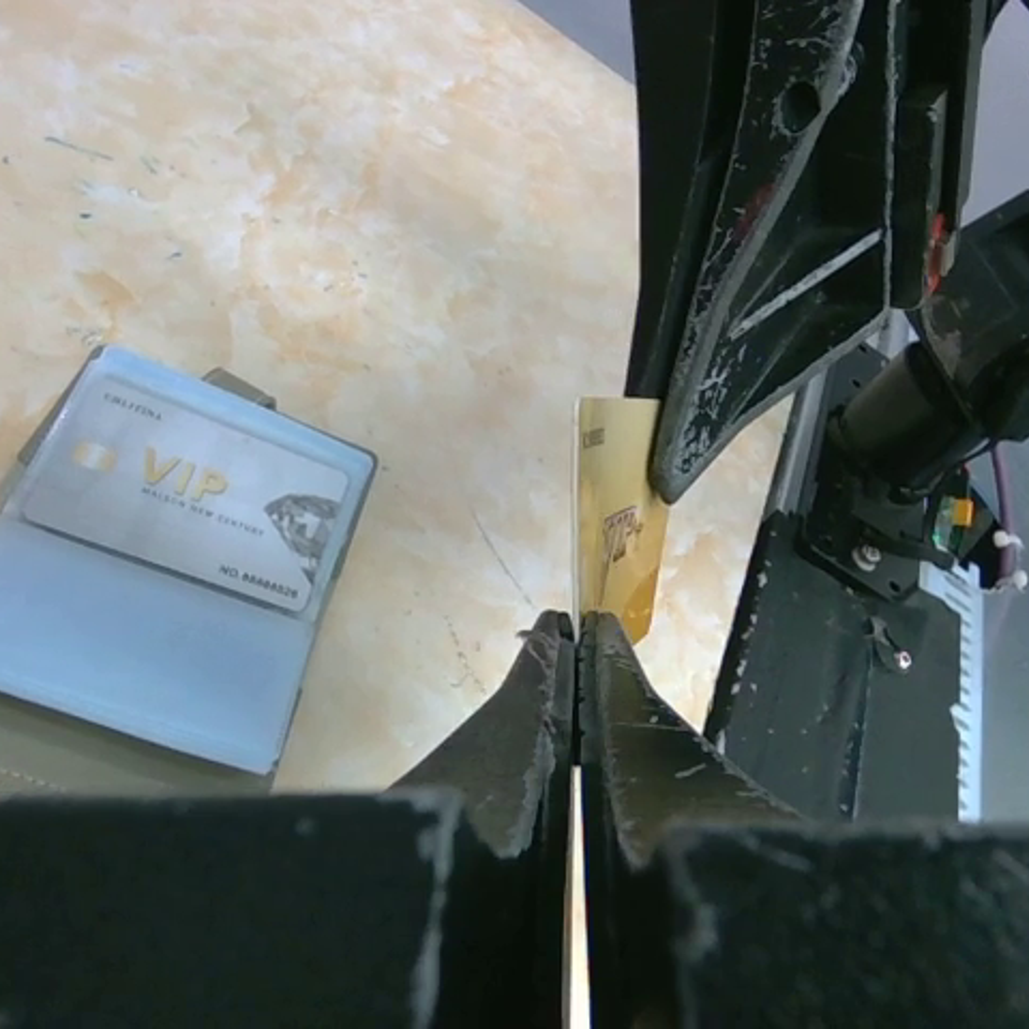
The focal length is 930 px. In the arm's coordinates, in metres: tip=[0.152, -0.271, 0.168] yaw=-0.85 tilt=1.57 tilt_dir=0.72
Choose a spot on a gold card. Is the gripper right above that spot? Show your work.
Gold card: at (622, 513)
Going straight down, the gripper lands at: (345, 909)
Error right in the picture ≈ 0.014 m
Error up in the picture ≈ 0.037 m
Picture right, in the arm's axes = (cos(yaw), sin(yaw)) = (cos(-0.85), sin(-0.85)) = (0.660, -0.751)
Picture up, in the arm's axes = (-sin(yaw), cos(yaw)) = (0.751, 0.660)
Move = error right * picture right + error up * picture up = 0.014 * (0.660, -0.751) + 0.037 * (0.751, 0.660) = (0.037, 0.014) m
Goal = tip + move = (0.152, -0.271) + (0.037, 0.014) = (0.189, -0.257) m
Distance to move = sqrt(0.037^2 + 0.014^2) = 0.040 m
Lined up (within 0.02 m)? 0.040 >= 0.02, so no
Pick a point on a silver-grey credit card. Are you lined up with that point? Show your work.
Silver-grey credit card: at (174, 491)
Going straight down, the gripper lands at: (345, 909)
Error right in the picture ≈ -0.077 m
Error up in the picture ≈ 0.110 m
Picture right, in the arm's axes = (cos(yaw), sin(yaw)) = (cos(-0.85), sin(-0.85)) = (0.660, -0.751)
Picture up, in the arm's axes = (-sin(yaw), cos(yaw)) = (0.751, 0.660)
Move = error right * picture right + error up * picture up = -0.077 * (0.660, -0.751) + 0.110 * (0.751, 0.660) = (0.032, 0.130) m
Goal = tip + move = (0.152, -0.271) + (0.032, 0.130) = (0.184, -0.141) m
Distance to move = sqrt(0.032^2 + 0.130^2) = 0.134 m
Lined up (within 0.02 m)? 0.134 >= 0.02, so no
